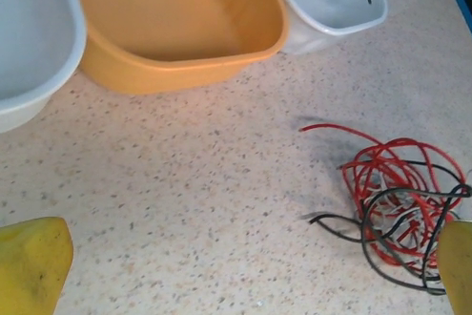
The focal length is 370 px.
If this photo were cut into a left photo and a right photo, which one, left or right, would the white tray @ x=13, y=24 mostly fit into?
left
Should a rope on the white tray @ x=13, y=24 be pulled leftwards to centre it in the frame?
no
